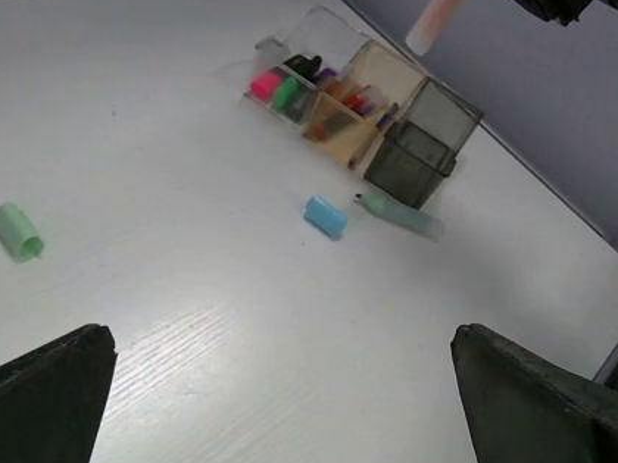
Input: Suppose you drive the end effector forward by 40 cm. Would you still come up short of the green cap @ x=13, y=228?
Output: no
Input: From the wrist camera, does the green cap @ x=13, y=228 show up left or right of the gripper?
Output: left
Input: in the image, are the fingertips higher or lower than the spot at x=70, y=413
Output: higher
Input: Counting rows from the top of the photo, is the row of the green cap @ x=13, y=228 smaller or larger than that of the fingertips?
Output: smaller
